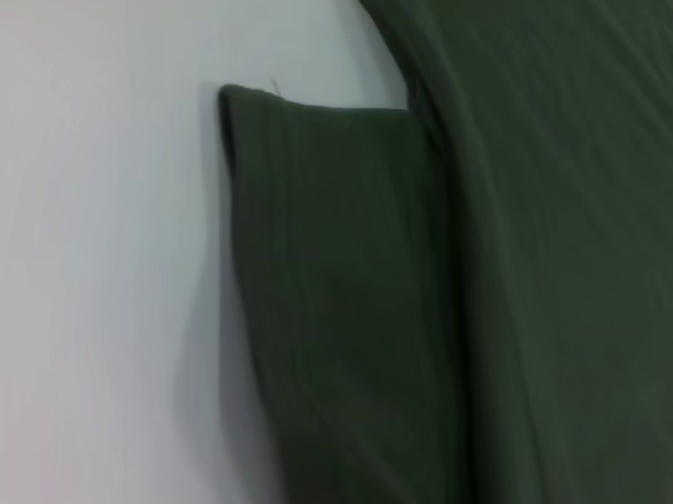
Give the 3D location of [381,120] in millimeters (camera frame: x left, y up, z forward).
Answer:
(-16, 47, 276)

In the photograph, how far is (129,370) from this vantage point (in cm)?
18.1

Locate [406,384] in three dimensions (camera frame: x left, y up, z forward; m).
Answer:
(-0.021, -0.040, 0.231)

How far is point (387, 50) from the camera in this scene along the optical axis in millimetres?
300

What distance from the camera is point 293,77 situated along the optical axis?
0.851 ft

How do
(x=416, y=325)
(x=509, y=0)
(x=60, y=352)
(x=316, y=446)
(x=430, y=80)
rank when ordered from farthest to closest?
(x=509, y=0) → (x=430, y=80) → (x=416, y=325) → (x=316, y=446) → (x=60, y=352)

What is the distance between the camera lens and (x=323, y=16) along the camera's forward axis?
0.283m

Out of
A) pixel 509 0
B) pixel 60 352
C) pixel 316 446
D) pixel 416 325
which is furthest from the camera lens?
pixel 509 0

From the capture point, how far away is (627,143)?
0.392 m

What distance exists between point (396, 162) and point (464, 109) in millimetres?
40

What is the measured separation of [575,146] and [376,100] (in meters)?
0.121

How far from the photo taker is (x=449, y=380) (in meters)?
0.243

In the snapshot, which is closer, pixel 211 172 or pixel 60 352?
pixel 60 352

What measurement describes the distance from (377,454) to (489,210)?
102 millimetres

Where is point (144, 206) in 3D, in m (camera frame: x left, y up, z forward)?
(0.051, 0.012, 0.202)

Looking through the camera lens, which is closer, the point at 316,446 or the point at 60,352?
the point at 60,352

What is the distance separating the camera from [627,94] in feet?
1.364

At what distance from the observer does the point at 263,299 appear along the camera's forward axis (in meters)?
0.213

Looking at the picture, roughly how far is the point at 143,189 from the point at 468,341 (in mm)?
115

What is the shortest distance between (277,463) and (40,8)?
13.8 cm

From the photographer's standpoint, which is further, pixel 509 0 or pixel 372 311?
pixel 509 0

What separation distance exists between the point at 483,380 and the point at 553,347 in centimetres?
4.9

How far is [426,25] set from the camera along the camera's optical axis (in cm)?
30.9
